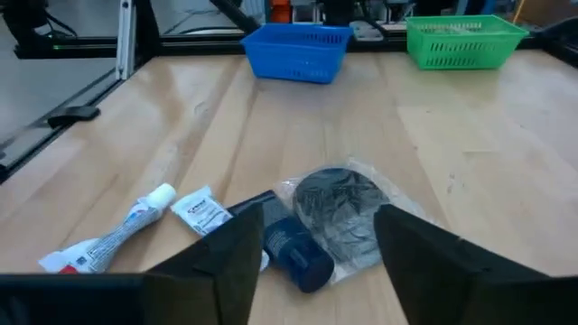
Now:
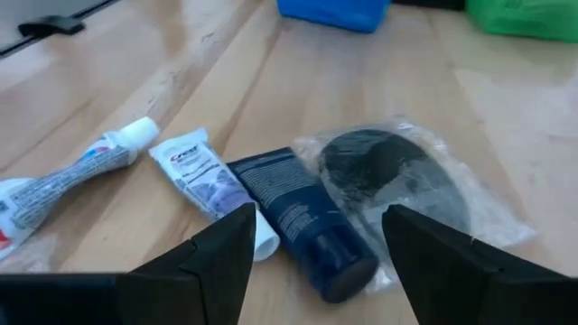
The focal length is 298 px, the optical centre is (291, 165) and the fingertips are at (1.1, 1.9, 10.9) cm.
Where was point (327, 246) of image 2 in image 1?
[298, 255]
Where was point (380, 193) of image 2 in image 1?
[336, 216]
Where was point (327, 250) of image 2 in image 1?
[299, 258]
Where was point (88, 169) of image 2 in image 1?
[133, 227]
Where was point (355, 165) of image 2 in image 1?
[318, 198]
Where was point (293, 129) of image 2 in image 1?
[273, 175]
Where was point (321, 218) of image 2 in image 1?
[293, 238]
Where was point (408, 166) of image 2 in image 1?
[356, 193]
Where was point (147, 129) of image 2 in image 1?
[168, 192]
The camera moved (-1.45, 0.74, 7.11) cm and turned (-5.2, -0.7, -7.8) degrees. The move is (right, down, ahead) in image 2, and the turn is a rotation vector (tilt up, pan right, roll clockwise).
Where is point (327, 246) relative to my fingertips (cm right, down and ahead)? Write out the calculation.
In image 1: (298, 255)
Lens distortion: small
Corrected for the turn = (298, 255) rotated by (5.2, 0.7, 7.8) degrees = (291, 227)
Parallax in x = 291 - 327 = -36 px
Pixels from centre = 291 - 291 = 0 px
Depth = (focal length * move right - pixels from centre * move ahead) / parallax = (298 * (-1.45) - 0 * 7.11) / (-36) = (-432.1 - 0) / (-36) = -432.1 / (-36) = 12.0 cm
Right of the camera = (x - centre x) * depth / focal length = (327 - 291) * 12.0 / 298 = 1.4 cm
Down from the camera = (y - centre y) * depth / focal length = (246 - 165) * 12.0 / 298 = 3.3 cm
Offset = (right, down, depth) - fingertips = (1.4, 3.3, 12.0) - (1.1, 1.9, 10.9) = (0.3, 1.4, 1.1) cm
Is that point where the fingertips would close? maybe
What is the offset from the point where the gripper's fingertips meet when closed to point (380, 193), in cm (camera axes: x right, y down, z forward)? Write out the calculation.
In image 1: (336, 216)
Lens distortion: small
Corrected for the turn = (336, 216) rotated by (5.2, 0.7, 7.8) degrees = (334, 194)
Parallax in x = 334 - 380 = -46 px
Pixels from centre = 334 - 291 = 43 px
Depth = (focal length * move right - pixels from centre * move ahead) / parallax = (298 * (-1.45) - 43 * 7.11) / (-46) = (-432.1 - 305.73) / (-46) = -737.83 / (-46) = 16.0 cm
Right of the camera = (x - centre x) * depth / focal length = (380 - 291) * 16.0 / 298 = 4.8 cm
Down from the camera = (y - centre y) * depth / focal length = (193 - 165) * 16.0 / 298 = 1.5 cm
Offset = (right, down, depth) - fingertips = (4.8, 1.5, 16.0) - (1.1, 1.9, 10.9) = (3.7, -0.4, 5.1) cm
Is that point where the fingertips would close? no
